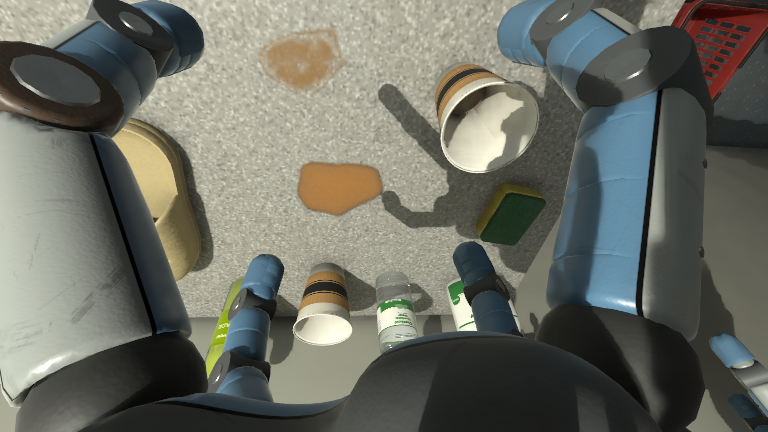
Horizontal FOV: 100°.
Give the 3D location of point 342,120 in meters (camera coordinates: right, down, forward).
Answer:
(-0.051, -0.117, 0.400)

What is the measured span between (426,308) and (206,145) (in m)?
0.50

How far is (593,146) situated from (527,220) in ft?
1.50

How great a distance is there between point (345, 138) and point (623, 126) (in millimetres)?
373

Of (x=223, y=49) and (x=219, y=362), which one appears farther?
(x=223, y=49)

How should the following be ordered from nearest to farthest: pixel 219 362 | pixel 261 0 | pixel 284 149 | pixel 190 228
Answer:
pixel 219 362, pixel 261 0, pixel 284 149, pixel 190 228

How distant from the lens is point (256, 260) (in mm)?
201

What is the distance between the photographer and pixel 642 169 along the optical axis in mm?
59

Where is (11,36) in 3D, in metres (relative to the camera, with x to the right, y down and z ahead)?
(-0.365, -0.176, 0.319)

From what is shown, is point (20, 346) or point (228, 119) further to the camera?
point (228, 119)

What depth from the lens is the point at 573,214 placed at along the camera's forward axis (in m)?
0.06

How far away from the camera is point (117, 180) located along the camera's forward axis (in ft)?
0.20

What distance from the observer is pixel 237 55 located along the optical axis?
0.34 meters

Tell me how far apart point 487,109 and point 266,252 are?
39.9 centimetres

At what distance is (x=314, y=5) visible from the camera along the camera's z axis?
12.61 inches

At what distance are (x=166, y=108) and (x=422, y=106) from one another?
298mm

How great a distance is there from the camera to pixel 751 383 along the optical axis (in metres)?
0.27

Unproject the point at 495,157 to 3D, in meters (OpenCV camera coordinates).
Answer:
(0.115, -0.060, 0.334)

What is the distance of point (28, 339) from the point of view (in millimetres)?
44

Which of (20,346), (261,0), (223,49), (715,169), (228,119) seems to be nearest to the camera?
(20,346)

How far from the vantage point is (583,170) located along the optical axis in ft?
0.22

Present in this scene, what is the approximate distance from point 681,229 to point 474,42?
1.175ft
